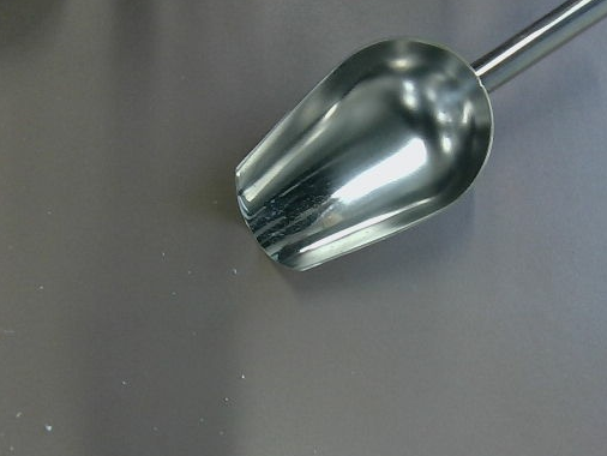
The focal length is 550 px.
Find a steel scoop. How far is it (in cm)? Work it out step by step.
Location: (388, 141)
Endpoints: (374, 45), (485, 159)
Size in the image = √((485 - 374)² + (159 - 45)²) = 159 px
Physical size ≈ 8.5 cm
Depth = focal length × physical size / size in the image = 550 × 8.5 / 159 = 29.4 cm
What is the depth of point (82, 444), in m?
0.327
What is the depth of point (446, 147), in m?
0.306
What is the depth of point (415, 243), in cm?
33.3
